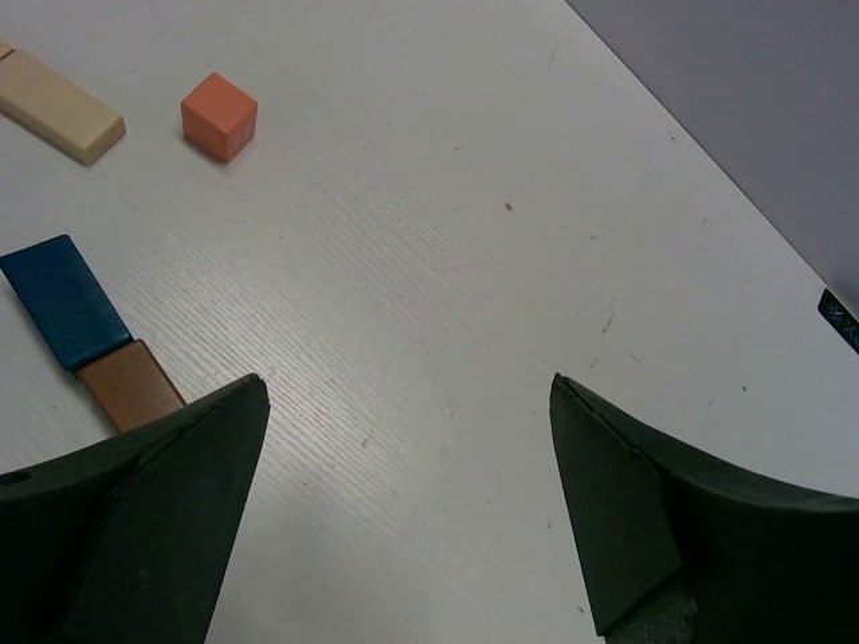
**Question:** Should a planner that only sees the left half of the picture be able to grasp the red-orange block seen at (219, 114)?
**Answer:** yes

**Question:** After swapping the positions of the red-orange block seen at (219, 114) and the blue block seen at (82, 328) in an editor, which side of the red-orange block seen at (219, 114) is the blue block seen at (82, 328) on, right or left?
**Answer:** right

**Question:** After the wrist spins the camera 360 degrees about its viewing axis, where does the blue block seen at (82, 328) appear, right or left?
**Answer:** left

